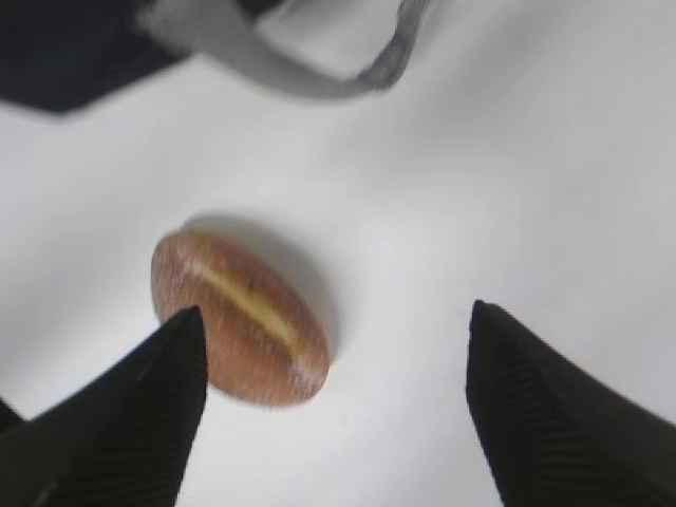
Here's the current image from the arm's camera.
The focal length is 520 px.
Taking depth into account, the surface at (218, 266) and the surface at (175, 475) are seventeen centimetres apart.
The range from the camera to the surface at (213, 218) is thirty centimetres.
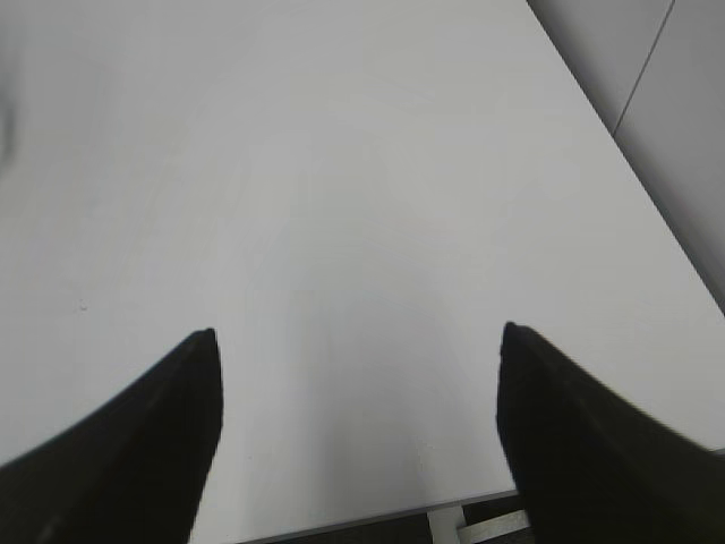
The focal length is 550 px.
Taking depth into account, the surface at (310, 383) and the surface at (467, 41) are thirty-eight centimetres apart.
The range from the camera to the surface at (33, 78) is fifty-two centimetres.
